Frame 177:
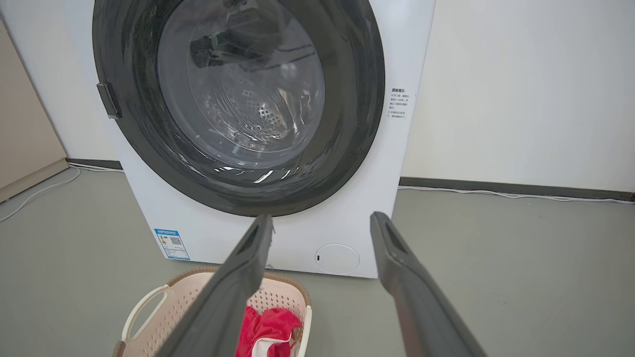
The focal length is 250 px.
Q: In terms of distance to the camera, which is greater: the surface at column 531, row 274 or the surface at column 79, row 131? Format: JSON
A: {"estimate": "surface at column 79, row 131"}
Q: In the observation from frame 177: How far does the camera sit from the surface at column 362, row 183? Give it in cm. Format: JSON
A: {"estimate_cm": 48.1}
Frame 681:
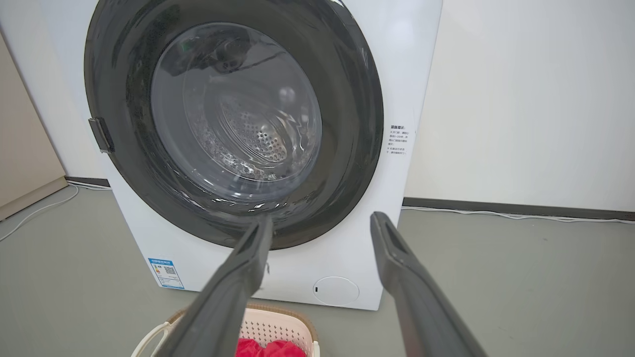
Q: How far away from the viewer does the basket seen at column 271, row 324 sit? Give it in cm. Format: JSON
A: {"estimate_cm": 49.2}
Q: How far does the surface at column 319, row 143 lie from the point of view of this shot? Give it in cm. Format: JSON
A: {"estimate_cm": 42.0}
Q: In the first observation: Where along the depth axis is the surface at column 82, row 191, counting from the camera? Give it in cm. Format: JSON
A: {"estimate_cm": 108.5}
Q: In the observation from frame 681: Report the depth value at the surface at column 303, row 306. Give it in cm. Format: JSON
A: {"estimate_cm": 63.9}
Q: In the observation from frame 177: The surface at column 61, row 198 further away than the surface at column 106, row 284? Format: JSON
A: {"estimate": true}
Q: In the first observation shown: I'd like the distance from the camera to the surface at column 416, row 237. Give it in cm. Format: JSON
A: {"estimate_cm": 76.2}
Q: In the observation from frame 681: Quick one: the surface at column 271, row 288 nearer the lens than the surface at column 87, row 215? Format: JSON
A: {"estimate": true}
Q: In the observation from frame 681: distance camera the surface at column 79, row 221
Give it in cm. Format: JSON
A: {"estimate_cm": 98.9}
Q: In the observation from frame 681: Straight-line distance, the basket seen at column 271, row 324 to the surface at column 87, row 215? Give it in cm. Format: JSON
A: {"estimate_cm": 104.6}
